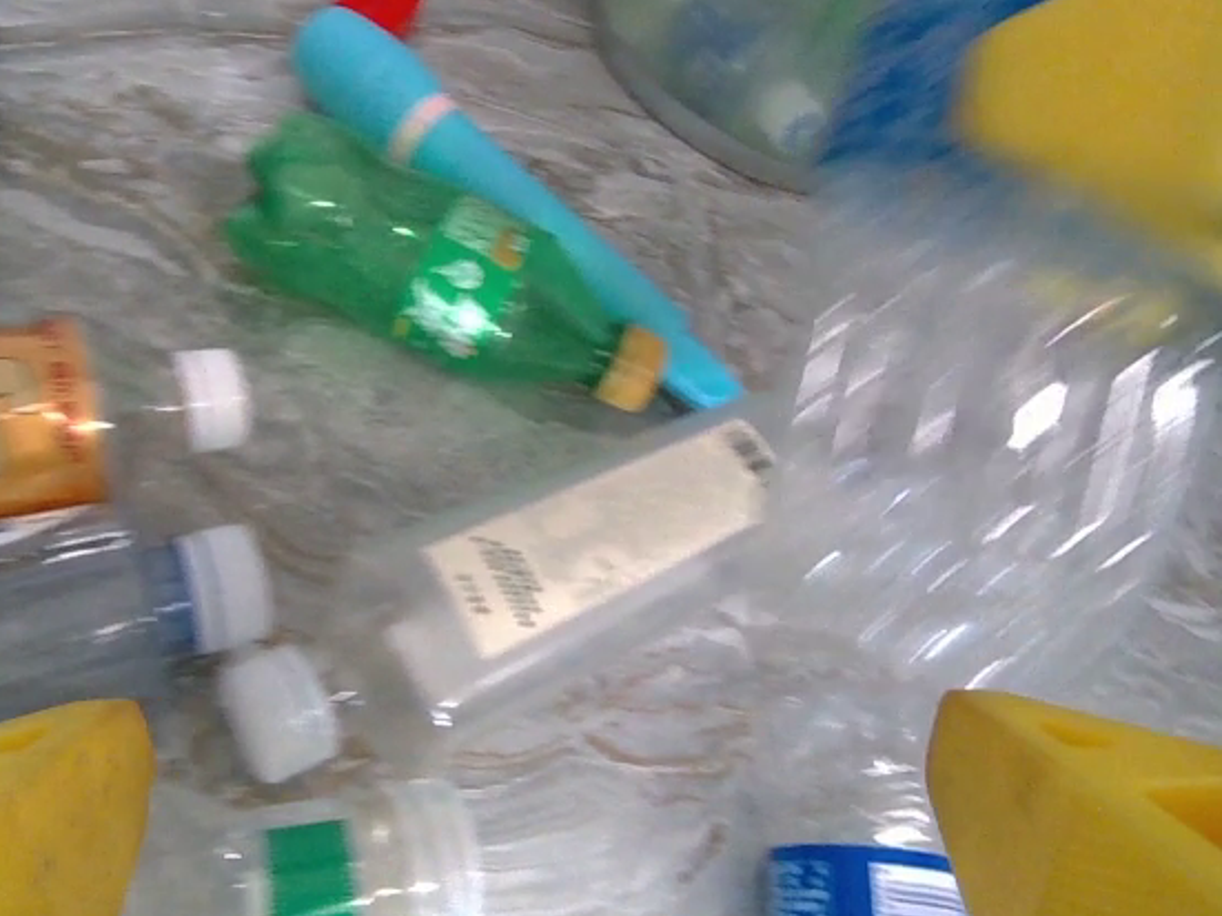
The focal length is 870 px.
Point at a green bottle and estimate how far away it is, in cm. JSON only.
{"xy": [347, 229], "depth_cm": 28.3}
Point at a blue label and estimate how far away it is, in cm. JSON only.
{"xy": [834, 894], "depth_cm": 22.8}
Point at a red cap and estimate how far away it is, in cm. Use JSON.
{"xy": [387, 1], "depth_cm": 41.3}
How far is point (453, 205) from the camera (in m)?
0.293
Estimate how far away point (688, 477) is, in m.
0.269
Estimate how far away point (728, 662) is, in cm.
30.6
